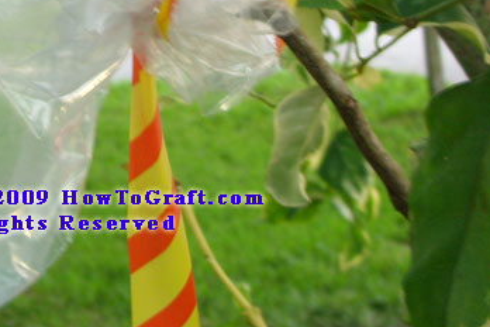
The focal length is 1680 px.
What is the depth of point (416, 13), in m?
0.55
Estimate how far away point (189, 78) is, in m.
0.47
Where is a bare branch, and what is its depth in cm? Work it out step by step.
Location: (352, 117)
Edges: (293, 30), (409, 212)
Size in the image = √((409 − 293)² + (212 − 30)²) = 216 px
Real size ≈ 6.5 cm
Depth = focal length × real size / size in the image = 1680 × 6.5 / 216 = 50.6 cm
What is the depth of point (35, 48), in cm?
46.5
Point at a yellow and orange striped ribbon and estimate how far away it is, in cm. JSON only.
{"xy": [173, 260], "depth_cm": 46.5}
